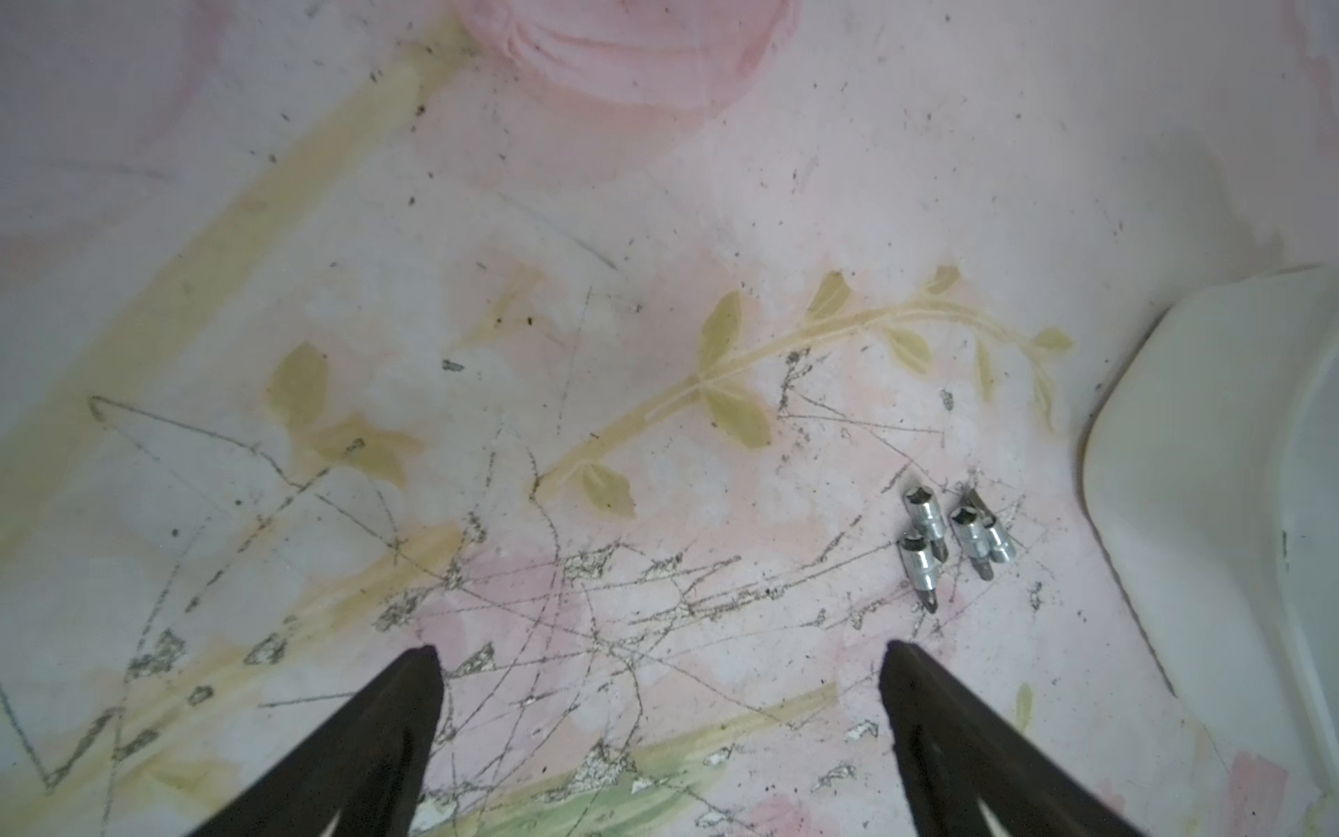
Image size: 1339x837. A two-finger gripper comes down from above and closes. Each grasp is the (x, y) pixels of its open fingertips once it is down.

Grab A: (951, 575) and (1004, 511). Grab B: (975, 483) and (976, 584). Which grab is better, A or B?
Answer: A

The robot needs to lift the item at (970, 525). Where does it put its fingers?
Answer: [[948, 575], [1001, 495]]

